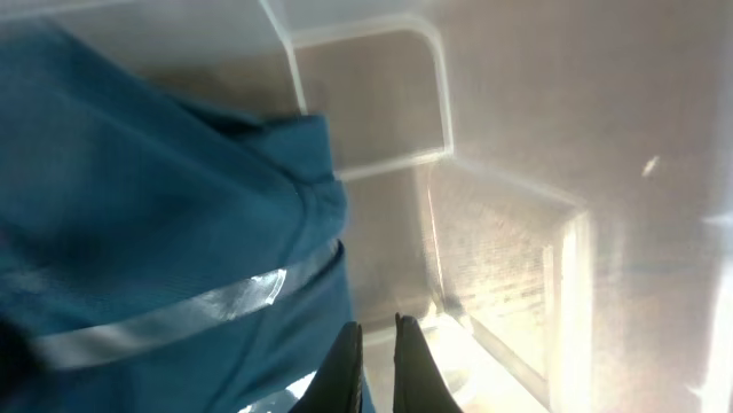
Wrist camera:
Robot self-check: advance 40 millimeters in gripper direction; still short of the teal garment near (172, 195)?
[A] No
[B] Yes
[B]

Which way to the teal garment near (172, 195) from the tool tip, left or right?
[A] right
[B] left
[B]

